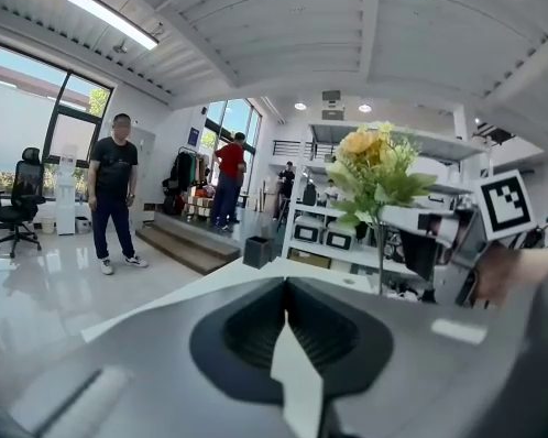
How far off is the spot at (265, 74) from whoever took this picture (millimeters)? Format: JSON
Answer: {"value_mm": 1960}
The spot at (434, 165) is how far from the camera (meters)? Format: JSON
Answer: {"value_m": 4.289}
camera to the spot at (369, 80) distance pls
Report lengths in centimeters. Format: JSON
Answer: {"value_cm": 150.6}
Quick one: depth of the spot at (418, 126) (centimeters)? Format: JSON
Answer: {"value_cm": 435.1}
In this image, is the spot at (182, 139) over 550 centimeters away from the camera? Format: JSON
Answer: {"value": false}
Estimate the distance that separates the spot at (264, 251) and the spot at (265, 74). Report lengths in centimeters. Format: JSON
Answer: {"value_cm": 263.7}
